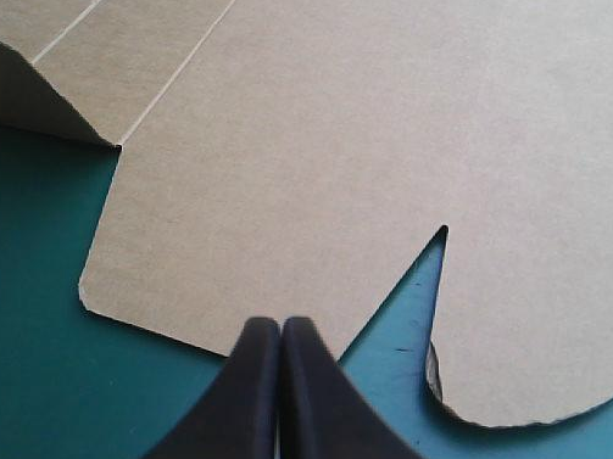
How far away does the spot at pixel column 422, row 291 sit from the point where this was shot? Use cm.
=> About 27.0 cm
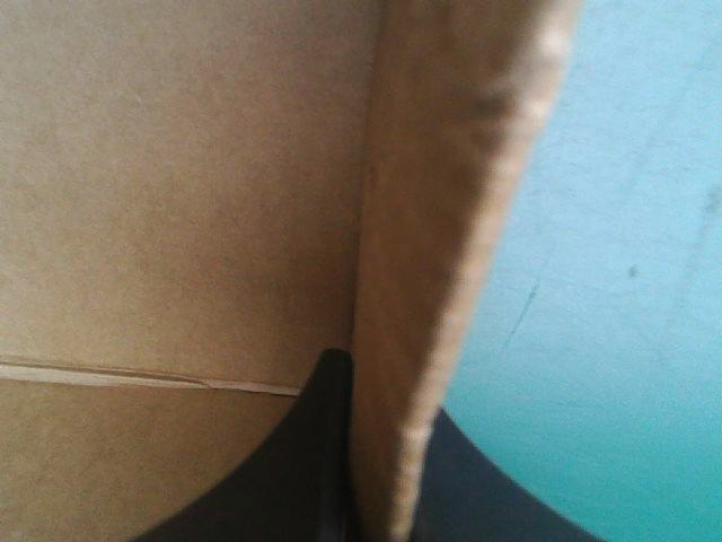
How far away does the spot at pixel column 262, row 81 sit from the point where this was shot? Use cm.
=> About 18.0 cm
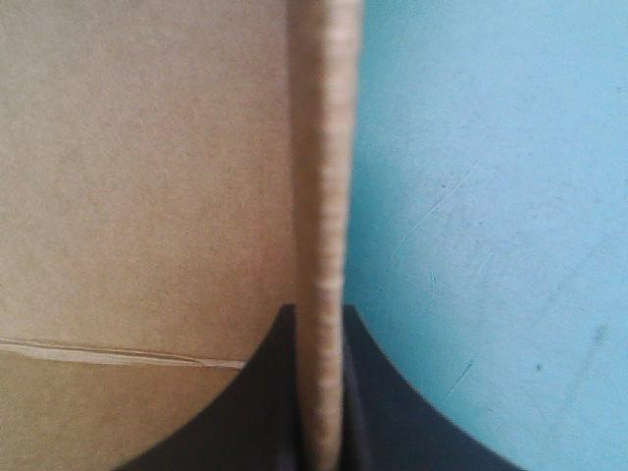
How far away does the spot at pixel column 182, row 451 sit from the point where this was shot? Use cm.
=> About 6.2 cm
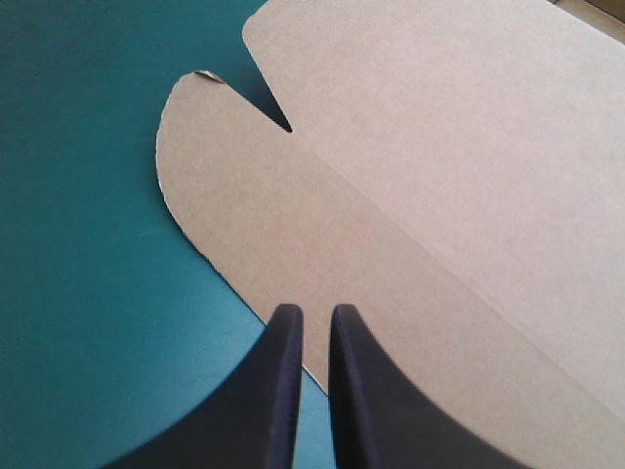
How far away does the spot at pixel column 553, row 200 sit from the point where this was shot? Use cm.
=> About 28.0 cm
